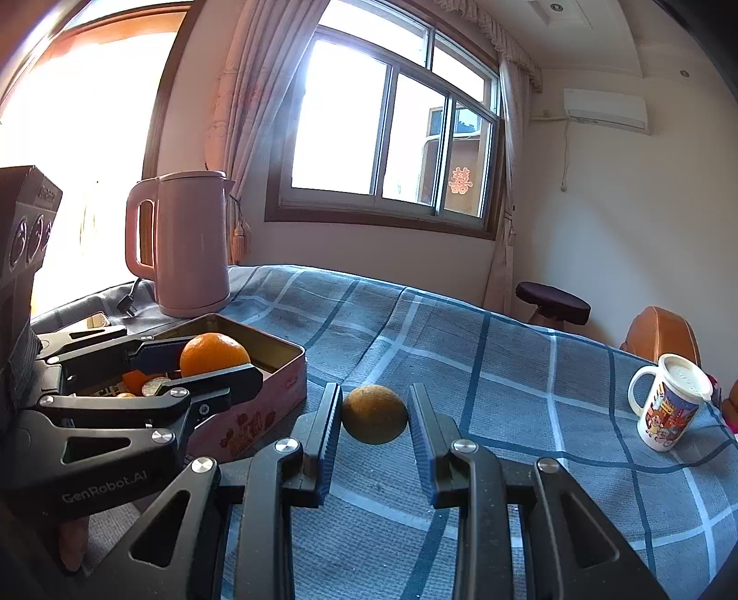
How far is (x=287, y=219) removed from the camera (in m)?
1.148

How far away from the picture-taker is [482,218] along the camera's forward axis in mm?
2051

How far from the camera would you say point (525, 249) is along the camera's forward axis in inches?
86.55

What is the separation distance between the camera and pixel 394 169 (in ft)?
4.888

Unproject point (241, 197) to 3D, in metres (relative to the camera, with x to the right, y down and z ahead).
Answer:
(-0.495, -0.456, 0.922)

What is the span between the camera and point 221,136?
2.516 feet

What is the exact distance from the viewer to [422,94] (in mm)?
1365

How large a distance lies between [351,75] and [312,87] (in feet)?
0.844

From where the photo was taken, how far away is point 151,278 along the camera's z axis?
1.197ft

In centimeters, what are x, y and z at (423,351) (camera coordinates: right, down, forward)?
(6.4, 4.1, 34.6)

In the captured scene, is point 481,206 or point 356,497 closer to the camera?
point 356,497

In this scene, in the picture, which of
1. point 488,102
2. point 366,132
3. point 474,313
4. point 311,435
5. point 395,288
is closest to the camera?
point 311,435

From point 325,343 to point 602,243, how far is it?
2.348 meters

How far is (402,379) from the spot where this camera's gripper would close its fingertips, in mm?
174

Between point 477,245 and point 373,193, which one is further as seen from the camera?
point 477,245

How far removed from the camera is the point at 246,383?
12.2cm

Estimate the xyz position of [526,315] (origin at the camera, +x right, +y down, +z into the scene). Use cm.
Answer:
(128.1, -2.0, 210.7)

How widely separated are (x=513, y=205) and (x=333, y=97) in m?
1.679

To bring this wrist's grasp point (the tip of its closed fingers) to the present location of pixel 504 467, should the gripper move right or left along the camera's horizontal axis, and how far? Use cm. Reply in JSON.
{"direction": "right", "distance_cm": 3.8}

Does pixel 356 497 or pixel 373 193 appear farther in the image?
pixel 373 193

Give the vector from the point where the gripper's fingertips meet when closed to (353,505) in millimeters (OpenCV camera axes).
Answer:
(-13, 87, 28)

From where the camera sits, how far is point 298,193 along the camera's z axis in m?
1.177

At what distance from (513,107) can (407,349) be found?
230.9 centimetres

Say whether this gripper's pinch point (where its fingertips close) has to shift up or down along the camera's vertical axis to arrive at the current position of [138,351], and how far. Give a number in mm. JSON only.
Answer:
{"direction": "up", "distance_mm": 19}

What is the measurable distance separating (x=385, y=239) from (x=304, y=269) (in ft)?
3.609

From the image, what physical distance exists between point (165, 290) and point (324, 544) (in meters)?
0.423

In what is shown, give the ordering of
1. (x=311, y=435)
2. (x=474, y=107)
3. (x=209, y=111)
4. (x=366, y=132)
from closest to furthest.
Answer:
(x=311, y=435), (x=209, y=111), (x=366, y=132), (x=474, y=107)
